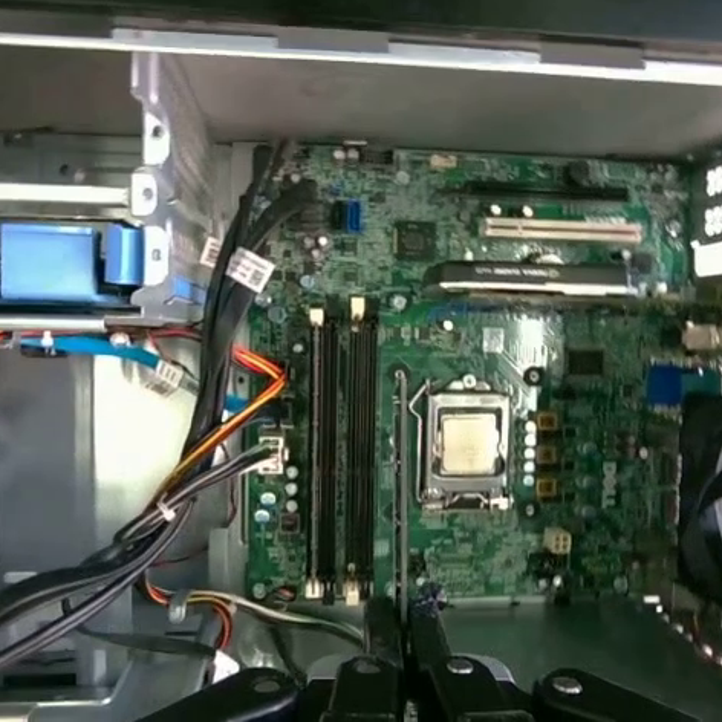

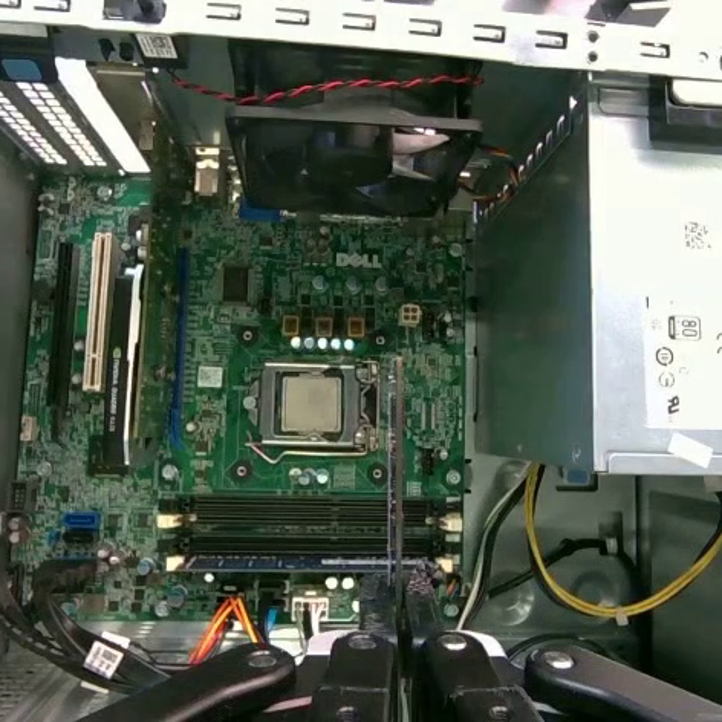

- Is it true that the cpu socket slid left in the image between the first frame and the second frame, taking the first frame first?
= yes
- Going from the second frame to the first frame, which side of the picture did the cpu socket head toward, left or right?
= right
